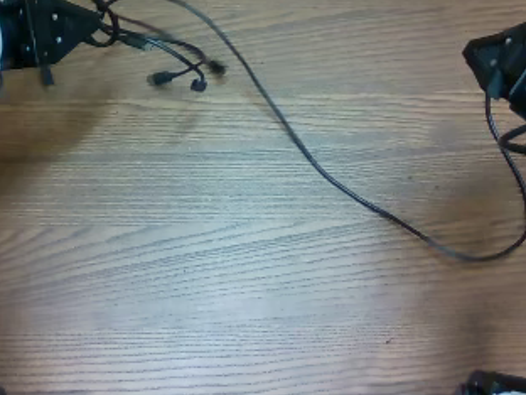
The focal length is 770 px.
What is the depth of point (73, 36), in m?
0.728
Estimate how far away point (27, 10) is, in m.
0.655
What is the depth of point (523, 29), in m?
0.625
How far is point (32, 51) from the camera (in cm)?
66.2
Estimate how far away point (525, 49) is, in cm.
62.3
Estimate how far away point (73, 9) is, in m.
0.730
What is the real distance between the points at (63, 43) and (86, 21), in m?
0.042
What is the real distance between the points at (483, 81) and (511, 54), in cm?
3.3
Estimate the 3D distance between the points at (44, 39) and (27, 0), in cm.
5.0
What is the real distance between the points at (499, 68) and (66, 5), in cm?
38.6
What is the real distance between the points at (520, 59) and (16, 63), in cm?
42.9
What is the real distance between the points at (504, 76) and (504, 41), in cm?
3.7
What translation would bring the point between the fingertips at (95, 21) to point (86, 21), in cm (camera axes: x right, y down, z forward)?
-0.7, 0.2, -1.2
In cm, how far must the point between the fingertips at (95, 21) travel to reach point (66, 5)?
4.2
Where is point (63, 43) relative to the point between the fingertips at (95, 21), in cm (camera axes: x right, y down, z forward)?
-2.5, 2.6, -4.2
